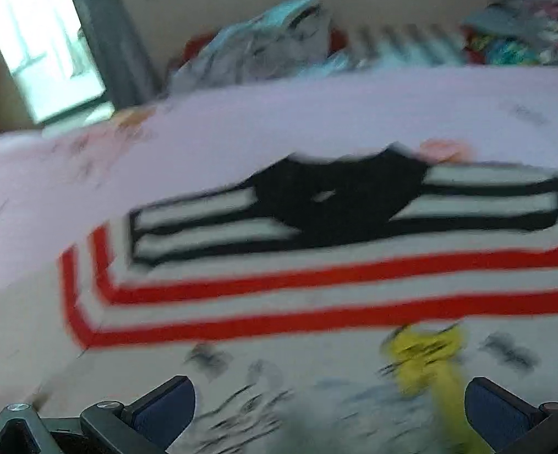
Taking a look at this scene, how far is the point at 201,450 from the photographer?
0.211 metres

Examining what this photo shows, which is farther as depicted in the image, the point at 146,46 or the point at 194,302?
the point at 146,46

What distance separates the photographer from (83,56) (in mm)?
3212

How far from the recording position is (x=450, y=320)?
0.236 m

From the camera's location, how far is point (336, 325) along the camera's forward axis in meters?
0.257

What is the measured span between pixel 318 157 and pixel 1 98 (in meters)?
2.489

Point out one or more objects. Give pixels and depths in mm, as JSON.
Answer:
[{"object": "blurry shirt", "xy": [332, 297], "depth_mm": 274}, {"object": "spread striped shirt", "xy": [342, 259], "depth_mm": 298}]

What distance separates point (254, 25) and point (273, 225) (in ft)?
3.967

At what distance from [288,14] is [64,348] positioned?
54.21 inches

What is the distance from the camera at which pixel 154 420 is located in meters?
0.110

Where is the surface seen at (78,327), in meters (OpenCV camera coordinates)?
(-0.168, 0.076, 0.305)

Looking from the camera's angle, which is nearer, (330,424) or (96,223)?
(330,424)

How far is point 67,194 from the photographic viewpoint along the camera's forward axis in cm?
48.1

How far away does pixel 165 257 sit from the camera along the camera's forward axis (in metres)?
0.340

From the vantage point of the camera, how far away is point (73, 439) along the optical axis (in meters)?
0.083

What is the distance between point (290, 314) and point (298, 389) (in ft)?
0.184

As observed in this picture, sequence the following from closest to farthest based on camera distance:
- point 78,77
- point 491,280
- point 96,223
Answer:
point 491,280, point 96,223, point 78,77

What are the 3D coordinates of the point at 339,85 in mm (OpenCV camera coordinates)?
(76, -189, 523)
